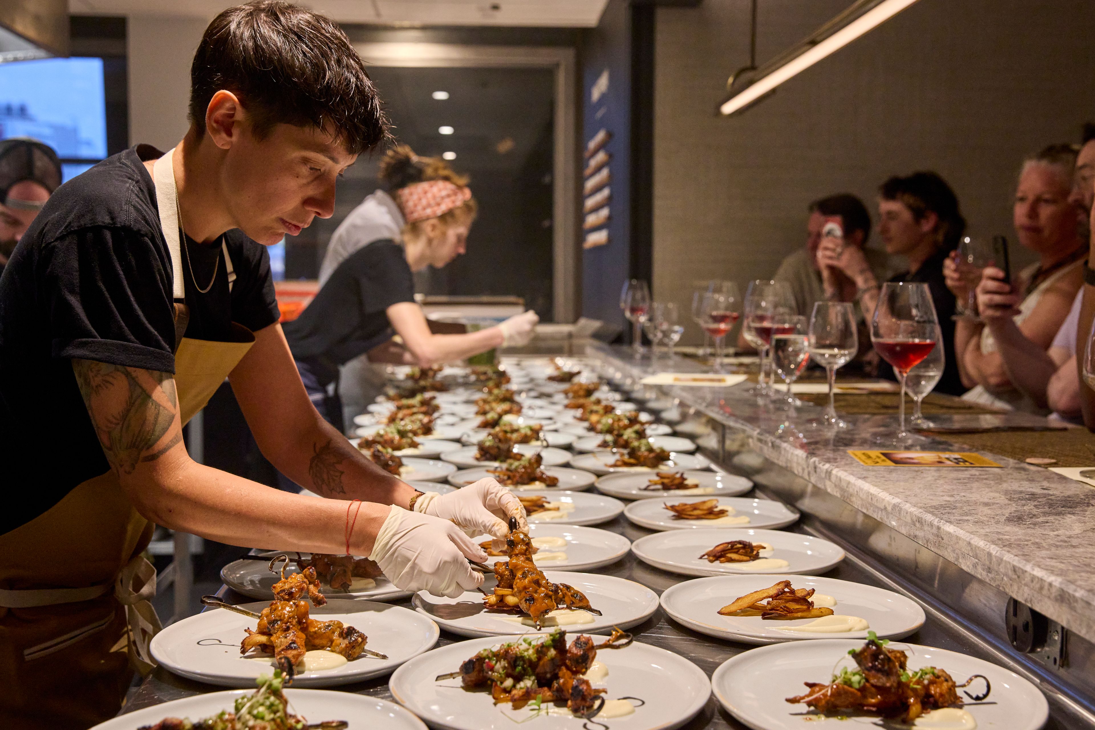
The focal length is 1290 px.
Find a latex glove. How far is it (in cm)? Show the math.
Position in the image: (426, 554)
Edges: (378, 533), (482, 578)
Apparent size = √((482 − 378)² + (578 − 533)²) = 113 px
Real size ≈ 11.4 cm
Depth = focal length × real size ÷ apparent size = 1290 × 11.4 ÷ 113 = 130.1 cm
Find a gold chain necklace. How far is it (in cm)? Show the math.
Position in the image: (188, 253)
Edges: (175, 189), (208, 292)
Apparent size = √((208 − 175)² + (292 − 189)²) = 108 px
Real size ≈ 12.0 cm
Depth = focal length × real size ÷ apparent size = 1290 × 12.0 ÷ 108 = 143.3 cm
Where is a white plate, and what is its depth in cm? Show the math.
Position in the image: (243, 671)
Edges: (153, 651), (438, 634)
Apparent size = √((438 − 153)² + (651 − 634)²) = 286 px
Real size ≈ 26.9 cm
Depth = focal length × real size ÷ apparent size = 1290 × 26.9 ÷ 286 = 121.3 cm
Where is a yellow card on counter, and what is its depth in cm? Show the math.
Position in the image: (920, 459)
Edges: (848, 452), (999, 464)
Apparent size = √((999 − 848)² + (464 − 452)²) = 151 px
Real size ≈ 18.4 cm
Depth = focal length × real size ÷ apparent size = 1290 × 18.4 ÷ 151 = 157.2 cm
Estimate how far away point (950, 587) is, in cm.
130.1
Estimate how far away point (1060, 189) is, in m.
2.876
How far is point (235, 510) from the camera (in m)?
1.293
